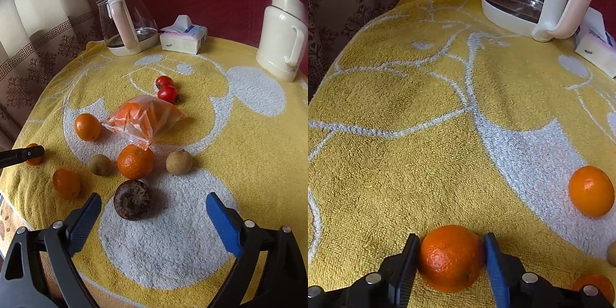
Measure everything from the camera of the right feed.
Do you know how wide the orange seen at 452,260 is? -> 35 mm
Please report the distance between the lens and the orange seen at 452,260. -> 99 mm
